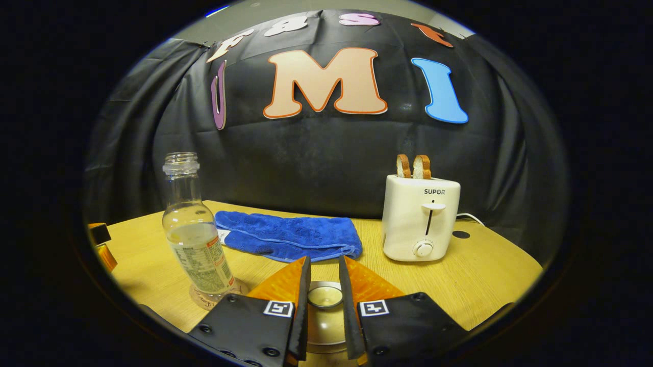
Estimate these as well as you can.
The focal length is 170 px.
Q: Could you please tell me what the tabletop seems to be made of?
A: Light-coloured wood
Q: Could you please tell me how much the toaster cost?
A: I can't tell the toaster's price from this photo.
Q: How far do you reckon the spot near (x=325, y=296) is from the white toaster near (x=420, y=219)? Roughly is fine.
A: 212 millimeters
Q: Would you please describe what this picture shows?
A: A two-fingered gripper with black and orange parts reaches over a wooden table holding a clear bottle, a blue towel and a white toaster with bread in it, in front of a black cloth decorated with colourful letters.
